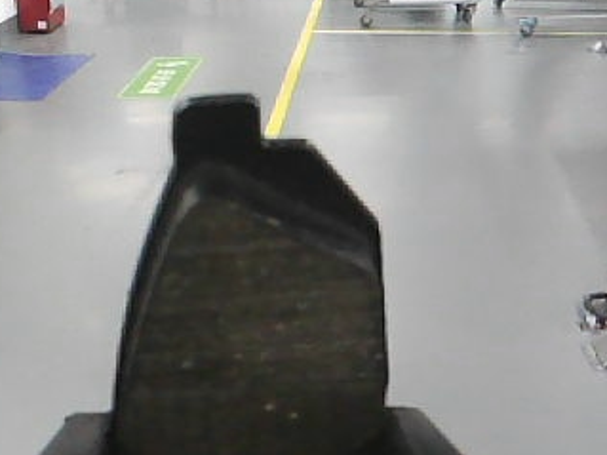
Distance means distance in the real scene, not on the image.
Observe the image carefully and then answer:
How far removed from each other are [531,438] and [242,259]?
189.7 cm

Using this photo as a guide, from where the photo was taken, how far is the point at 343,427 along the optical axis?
0.112 metres

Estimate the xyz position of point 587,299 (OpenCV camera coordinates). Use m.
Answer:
(0.709, 0.183, 2.417)

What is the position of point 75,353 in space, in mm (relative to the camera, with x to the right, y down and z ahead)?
(-534, 295, 2164)

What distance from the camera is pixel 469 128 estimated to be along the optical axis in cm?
373.2

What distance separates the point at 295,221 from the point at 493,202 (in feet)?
9.823

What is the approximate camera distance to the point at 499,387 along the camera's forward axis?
6.796 feet

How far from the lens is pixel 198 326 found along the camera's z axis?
0.110 metres

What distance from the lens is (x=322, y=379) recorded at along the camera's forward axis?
111mm

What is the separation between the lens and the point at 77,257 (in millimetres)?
2629

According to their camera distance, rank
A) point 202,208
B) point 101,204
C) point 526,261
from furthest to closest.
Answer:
1. point 101,204
2. point 526,261
3. point 202,208

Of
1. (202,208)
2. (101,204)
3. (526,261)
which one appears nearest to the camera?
(202,208)

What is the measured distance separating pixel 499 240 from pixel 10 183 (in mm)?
1633

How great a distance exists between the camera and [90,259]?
2617 millimetres

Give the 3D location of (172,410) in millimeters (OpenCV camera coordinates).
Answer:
(-15, 22, 110)

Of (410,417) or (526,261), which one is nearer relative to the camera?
(410,417)

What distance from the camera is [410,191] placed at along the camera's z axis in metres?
3.125

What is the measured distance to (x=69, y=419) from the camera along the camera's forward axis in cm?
11.7

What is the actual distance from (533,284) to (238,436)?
2.494 meters

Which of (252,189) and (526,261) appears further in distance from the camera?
(526,261)

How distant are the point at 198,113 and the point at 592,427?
1973 mm
